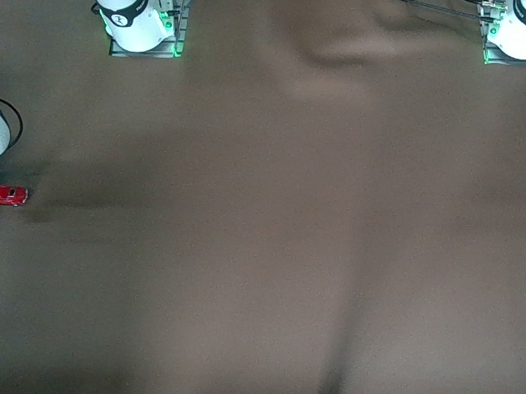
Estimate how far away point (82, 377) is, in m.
0.992
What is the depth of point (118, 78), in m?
1.233
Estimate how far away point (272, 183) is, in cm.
113.5
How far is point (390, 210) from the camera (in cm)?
111.3
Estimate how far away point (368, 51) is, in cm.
124.4
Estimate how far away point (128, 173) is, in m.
1.143
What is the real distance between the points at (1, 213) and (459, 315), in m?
1.106
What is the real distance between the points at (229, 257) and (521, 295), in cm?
67.2
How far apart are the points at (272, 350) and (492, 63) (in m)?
0.929
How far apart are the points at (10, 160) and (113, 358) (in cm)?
58.0
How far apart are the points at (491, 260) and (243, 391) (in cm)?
62.6
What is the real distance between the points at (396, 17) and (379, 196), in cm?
52.4
